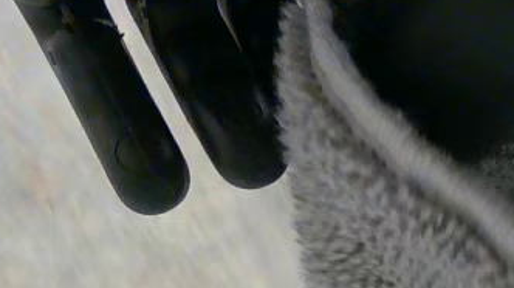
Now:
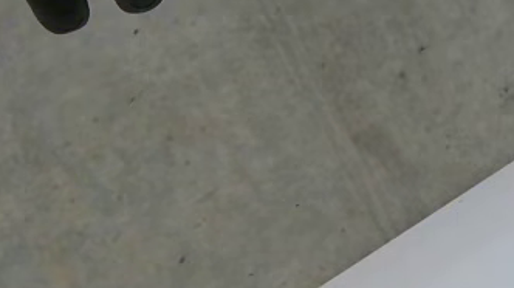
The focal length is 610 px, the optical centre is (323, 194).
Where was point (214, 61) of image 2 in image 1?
[235, 224]
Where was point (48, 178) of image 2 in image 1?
out of view
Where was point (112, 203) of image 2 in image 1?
out of view
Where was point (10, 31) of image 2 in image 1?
[61, 207]
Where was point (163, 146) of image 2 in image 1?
out of view
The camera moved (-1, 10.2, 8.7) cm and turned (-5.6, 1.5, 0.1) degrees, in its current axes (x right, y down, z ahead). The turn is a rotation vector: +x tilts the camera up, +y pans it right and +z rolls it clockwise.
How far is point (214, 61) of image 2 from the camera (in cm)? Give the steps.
Same point in image 1: (235, 224)
Lens distortion: small
Corrected for the turn = (235, 224) rotated by (5.6, -1.5, -0.1) degrees = (219, 164)
Parallax in y = 164 - 61 = 103 px
Pixels from centre = 164 - 194 = -30 px
Depth = (focal length × move down - pixels from centre × move ahead) / parallax = (610 × 10.2 - (-30) × 8.7) / 103 = (6222 - (-261)) / 103 = 6483 / 103 = 62.9 cm
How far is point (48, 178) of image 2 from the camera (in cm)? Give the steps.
Same point in image 1: out of view, so can't triangulate
Depth by eye ≈ 57.1 cm
